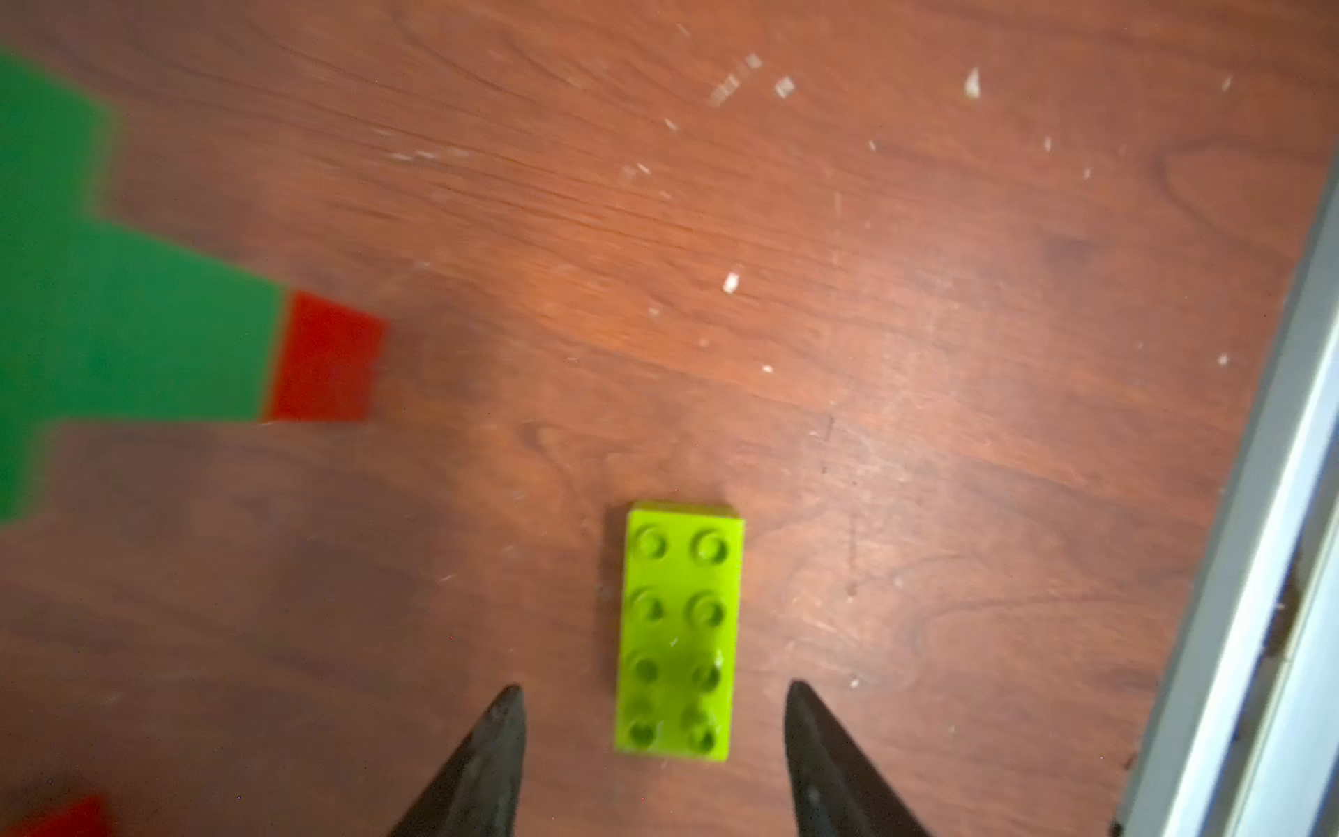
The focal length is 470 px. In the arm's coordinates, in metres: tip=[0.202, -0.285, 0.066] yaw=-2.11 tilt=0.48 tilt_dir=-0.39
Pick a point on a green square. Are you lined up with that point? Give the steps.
Green square: pixel (685, 542)
Where the gripper would land: (669, 633)
Offset right in the image: about 0.005 m
Offset up in the image: about 0.023 m
Image right, in the arm's axes = (cos(yaw), sin(yaw)) = (cos(-2.11), sin(-2.11)) = (-0.513, -0.858)
Image up, in the arm's axes = (-sin(yaw), cos(yaw)) = (0.858, -0.513)
Move = offset right * image right + offset up * image up = 0.005 * (-0.513, -0.858) + 0.023 * (0.858, -0.513) = (0.017, -0.016) m
Goal = tip + move = (0.202, -0.285) + (0.017, -0.016) = (0.219, -0.301) m
Distance to move = sqrt(0.017^2 + (-0.016)^2) = 0.023 m
Lined up (within 0.02 m)? 0.023 >= 0.02, so no
